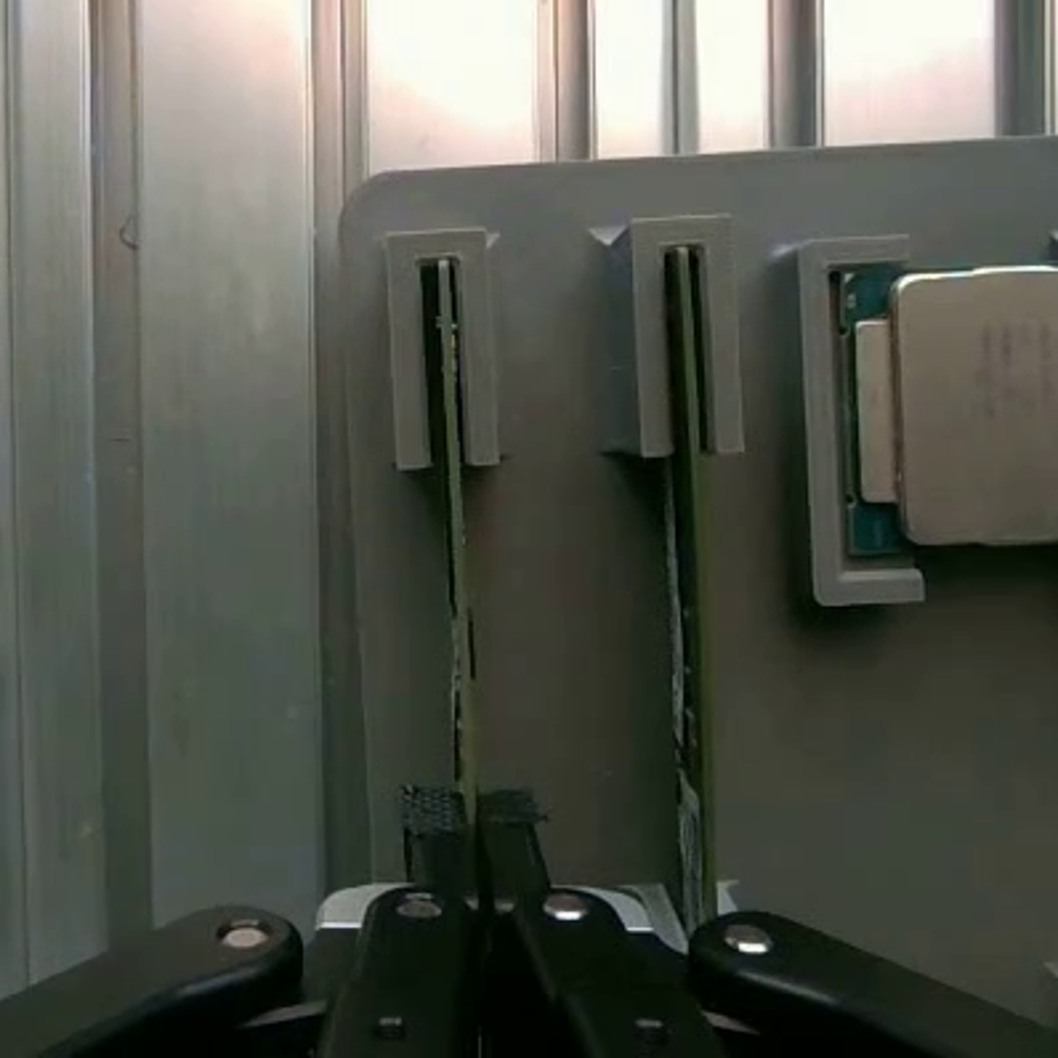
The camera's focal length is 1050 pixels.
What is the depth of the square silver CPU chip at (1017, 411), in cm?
16.5
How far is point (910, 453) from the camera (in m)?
0.162
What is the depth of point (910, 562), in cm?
16.7
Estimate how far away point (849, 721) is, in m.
0.176
